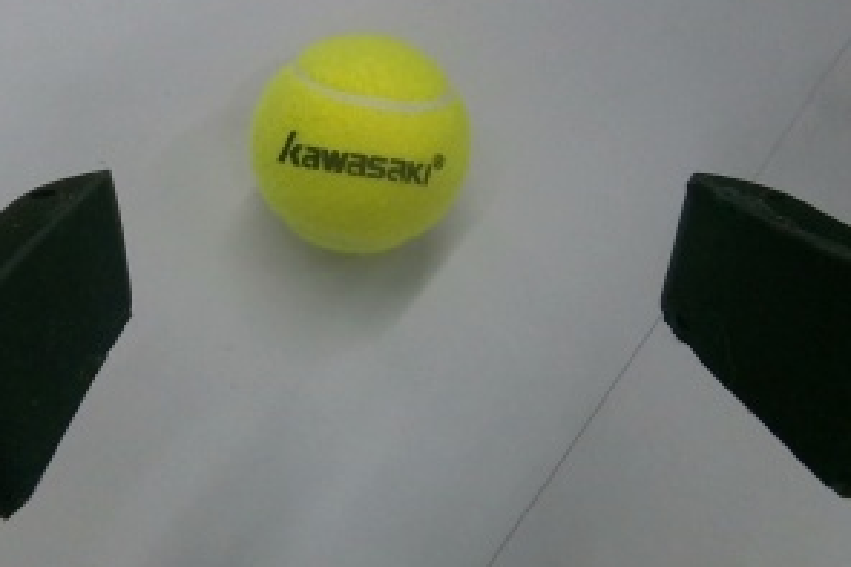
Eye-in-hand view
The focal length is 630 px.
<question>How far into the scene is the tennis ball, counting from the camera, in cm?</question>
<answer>It's about 16.4 cm away.</answer>
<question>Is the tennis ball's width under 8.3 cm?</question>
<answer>yes</answer>
